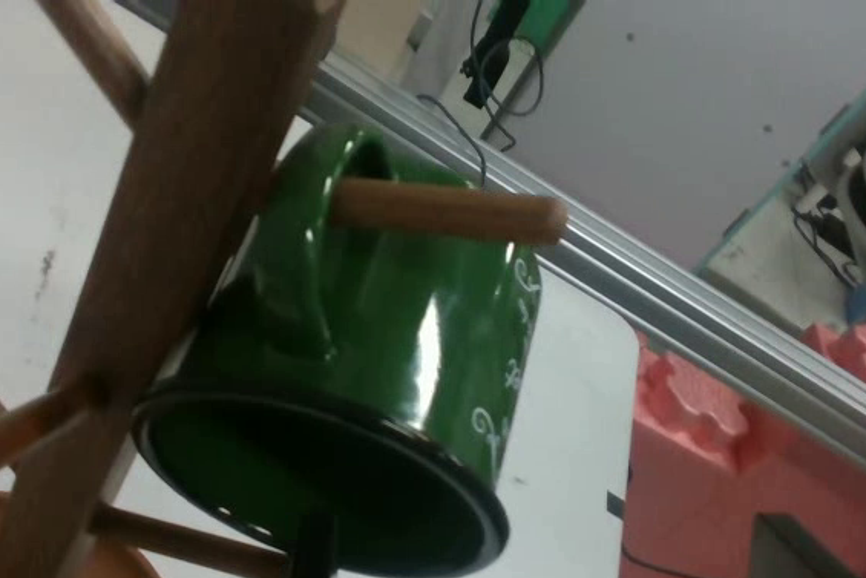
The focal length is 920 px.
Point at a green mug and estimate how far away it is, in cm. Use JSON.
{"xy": [347, 379], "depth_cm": 19.2}
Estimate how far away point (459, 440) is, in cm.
19.9
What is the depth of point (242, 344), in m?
0.197
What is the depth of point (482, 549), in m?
0.218
